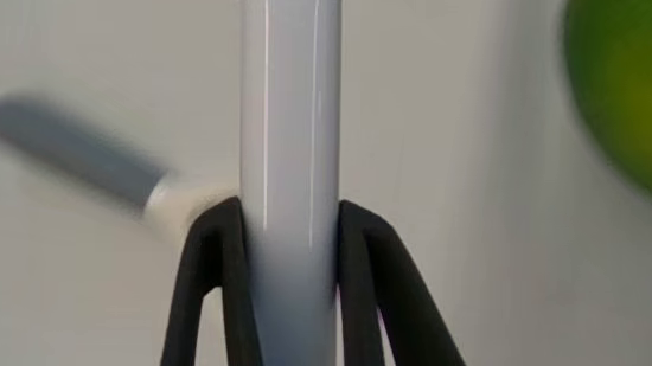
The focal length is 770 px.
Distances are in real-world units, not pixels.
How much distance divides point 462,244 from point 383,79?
2.39 inches

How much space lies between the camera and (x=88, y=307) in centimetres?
33.8

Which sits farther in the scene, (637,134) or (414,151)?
(414,151)

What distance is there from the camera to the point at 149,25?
0.301 m

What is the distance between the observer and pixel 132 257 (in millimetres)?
322

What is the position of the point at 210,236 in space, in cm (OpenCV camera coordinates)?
(-1.8, 0.8, 11.7)

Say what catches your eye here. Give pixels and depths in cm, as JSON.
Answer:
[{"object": "barrel", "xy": [292, 121], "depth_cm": 12.0}]

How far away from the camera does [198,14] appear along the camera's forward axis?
290mm

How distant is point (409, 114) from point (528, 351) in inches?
3.43

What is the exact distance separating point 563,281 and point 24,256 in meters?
0.242

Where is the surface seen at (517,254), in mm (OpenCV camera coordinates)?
(60, 23, 253)

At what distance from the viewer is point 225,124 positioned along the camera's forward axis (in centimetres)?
29.1

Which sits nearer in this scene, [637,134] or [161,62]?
[637,134]

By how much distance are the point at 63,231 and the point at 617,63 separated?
24.7 centimetres

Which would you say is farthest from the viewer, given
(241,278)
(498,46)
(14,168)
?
(14,168)

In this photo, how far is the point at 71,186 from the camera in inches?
13.03

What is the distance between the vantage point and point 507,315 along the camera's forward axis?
257 mm

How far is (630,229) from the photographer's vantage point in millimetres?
238
